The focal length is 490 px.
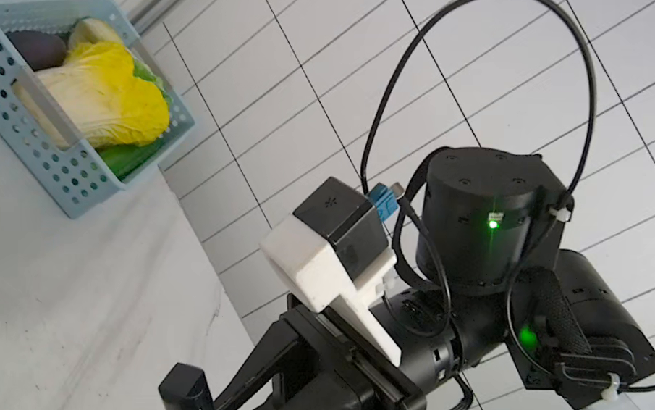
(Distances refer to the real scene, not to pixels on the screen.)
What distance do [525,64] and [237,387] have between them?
616 millimetres

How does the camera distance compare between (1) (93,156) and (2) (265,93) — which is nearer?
(1) (93,156)

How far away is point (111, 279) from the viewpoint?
53.4cm

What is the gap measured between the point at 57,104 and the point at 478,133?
53.5cm

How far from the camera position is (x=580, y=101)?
2.261 feet

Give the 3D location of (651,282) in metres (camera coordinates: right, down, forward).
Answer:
(0.417, 0.099, 0.682)

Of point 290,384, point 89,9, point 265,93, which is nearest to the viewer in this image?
point 290,384

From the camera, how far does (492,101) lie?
712mm

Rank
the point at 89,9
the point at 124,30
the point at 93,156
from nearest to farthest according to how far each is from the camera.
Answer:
the point at 93,156, the point at 89,9, the point at 124,30

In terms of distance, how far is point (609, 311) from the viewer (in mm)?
308

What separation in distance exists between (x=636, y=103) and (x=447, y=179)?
0.55m

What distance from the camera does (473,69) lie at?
0.71m

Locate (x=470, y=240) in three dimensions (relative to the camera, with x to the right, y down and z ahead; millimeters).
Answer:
(68, 17, 244)

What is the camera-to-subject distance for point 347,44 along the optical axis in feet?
2.45

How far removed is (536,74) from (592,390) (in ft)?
1.67

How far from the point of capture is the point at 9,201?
1.502 feet

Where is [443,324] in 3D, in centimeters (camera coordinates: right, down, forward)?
(5.8, 5.8, 25.3)

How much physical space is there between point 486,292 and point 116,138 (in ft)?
1.64

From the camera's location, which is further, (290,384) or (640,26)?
(640,26)

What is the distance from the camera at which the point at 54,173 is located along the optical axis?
1.607 ft

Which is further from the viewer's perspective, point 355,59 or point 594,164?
point 355,59

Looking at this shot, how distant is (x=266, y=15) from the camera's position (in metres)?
0.77

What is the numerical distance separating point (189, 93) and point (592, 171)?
0.60 m
